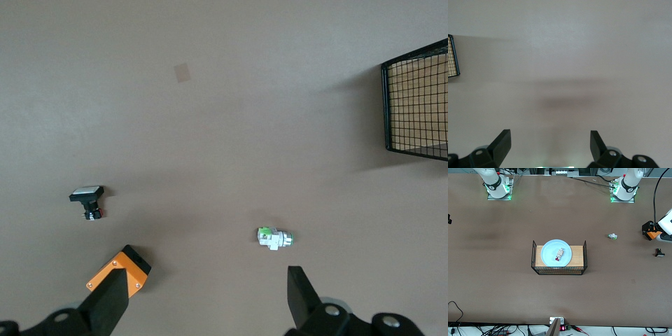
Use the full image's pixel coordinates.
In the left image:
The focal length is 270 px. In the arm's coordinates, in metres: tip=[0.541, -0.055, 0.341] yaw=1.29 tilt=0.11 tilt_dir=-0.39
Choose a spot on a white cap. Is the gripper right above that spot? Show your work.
White cap: at (88, 198)
Going straight down, the gripper lands at: (222, 167)
Offset right in the image ~ -0.241 m
Offset up in the image ~ -0.044 m
Image right, in the arm's axes = (cos(yaw), sin(yaw)) = (cos(1.29), sin(1.29)) = (0.277, 0.961)
Image up, in the arm's axes = (-sin(yaw), cos(yaw)) = (-0.961, 0.277)
Move = offset right * image right + offset up * image up = -0.241 * (0.277, 0.961) + (-0.044) * (-0.961, 0.277) = (-0.024, -0.244) m
New position = tip + move = (0.541, -0.055) + (-0.024, -0.244) = (0.517, -0.299) m
Distance to move = sqrt((-0.024)**2 + (-0.244)**2) = 0.245 m
Lined up (within 0.02 m)? 0.245 >= 0.02, so no
